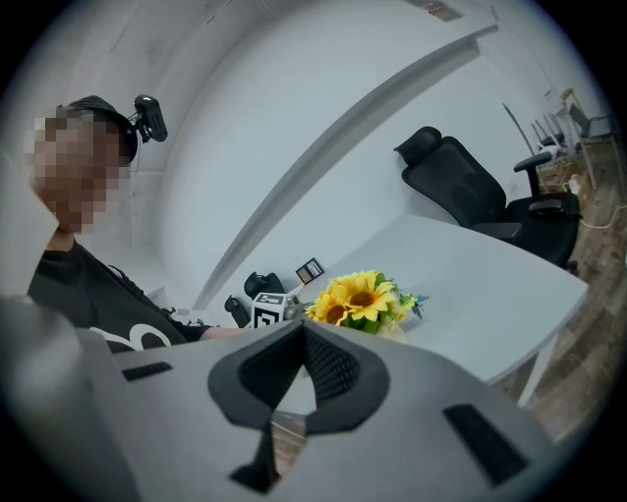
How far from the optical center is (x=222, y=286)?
1.72 meters

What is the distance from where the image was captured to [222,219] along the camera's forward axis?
120.8cm

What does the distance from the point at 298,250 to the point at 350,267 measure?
529mm

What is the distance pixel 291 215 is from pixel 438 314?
110.6cm

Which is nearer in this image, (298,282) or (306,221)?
(306,221)

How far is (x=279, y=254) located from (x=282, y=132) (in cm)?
97.0

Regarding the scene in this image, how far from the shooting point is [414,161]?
68.4 cm

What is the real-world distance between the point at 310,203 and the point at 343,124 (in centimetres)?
60.6

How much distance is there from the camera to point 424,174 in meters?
0.67

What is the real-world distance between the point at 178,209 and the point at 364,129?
2.08m

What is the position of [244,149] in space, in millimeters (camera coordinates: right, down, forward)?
(-532, -783, 953)

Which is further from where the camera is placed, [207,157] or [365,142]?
[207,157]

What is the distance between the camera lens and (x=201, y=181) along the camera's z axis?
3.793ft

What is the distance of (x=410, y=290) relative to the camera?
0.32 metres

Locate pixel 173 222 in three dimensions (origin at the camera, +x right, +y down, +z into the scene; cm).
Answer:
(-182.6, -37.3, 148.5)

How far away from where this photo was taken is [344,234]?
1.08 metres

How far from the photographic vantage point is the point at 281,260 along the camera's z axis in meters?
1.32

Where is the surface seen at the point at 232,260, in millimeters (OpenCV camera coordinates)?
(-894, 109, 1516)

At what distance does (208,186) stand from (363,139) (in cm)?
135.3

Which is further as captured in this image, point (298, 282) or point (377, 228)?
point (298, 282)

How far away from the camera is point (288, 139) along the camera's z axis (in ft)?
2.79
